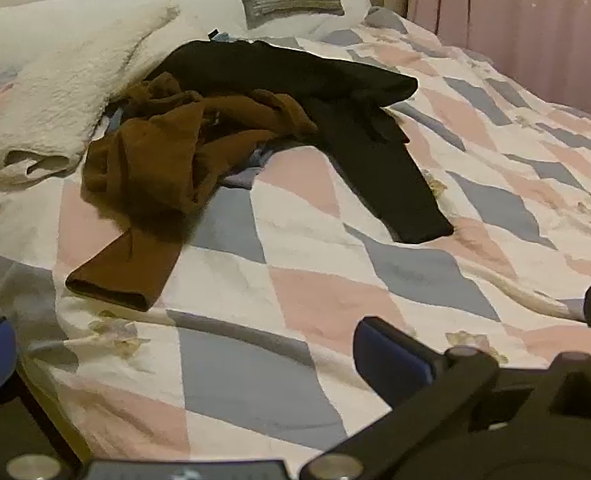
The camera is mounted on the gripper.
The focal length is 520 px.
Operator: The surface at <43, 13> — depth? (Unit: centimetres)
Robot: About 91.0 centimetres from the camera.
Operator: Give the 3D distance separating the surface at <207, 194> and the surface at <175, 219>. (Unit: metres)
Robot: ~0.052 metres
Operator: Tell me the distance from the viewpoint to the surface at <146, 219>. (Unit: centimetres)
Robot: Close to 59.1 centimetres.
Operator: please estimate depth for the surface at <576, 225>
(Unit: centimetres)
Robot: Depth: 79.4 centimetres.
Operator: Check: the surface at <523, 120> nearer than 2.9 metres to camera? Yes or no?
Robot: Yes
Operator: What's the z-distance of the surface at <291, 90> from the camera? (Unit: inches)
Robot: 30.9 inches, roughly.
